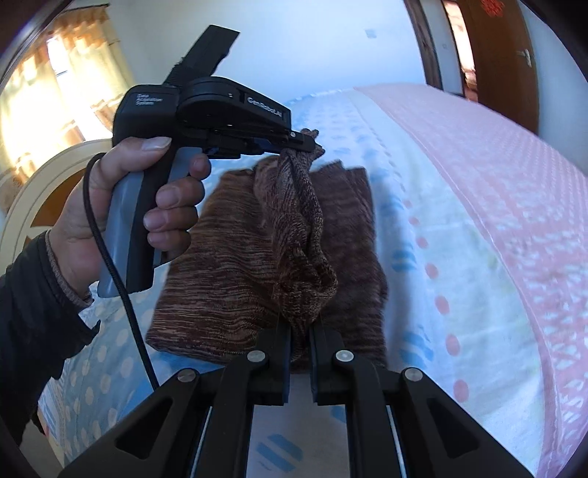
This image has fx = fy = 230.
In three-dimensional space, how far apart are point [344, 377] and point [206, 173]?
1) 0.126 metres 2) 0.087 metres
Answer: 1
Please compute the straight-line distance between point [352, 201] and point [316, 111].
1) 0.965 metres 2) 0.613 metres 3) 1.517 metres 4) 0.390 metres
Answer: 2
how far is it point [153, 175] to point [411, 289]
1) 0.106 metres 2) 0.181 metres 3) 0.310 metres 4) 0.062 metres
Answer: 2
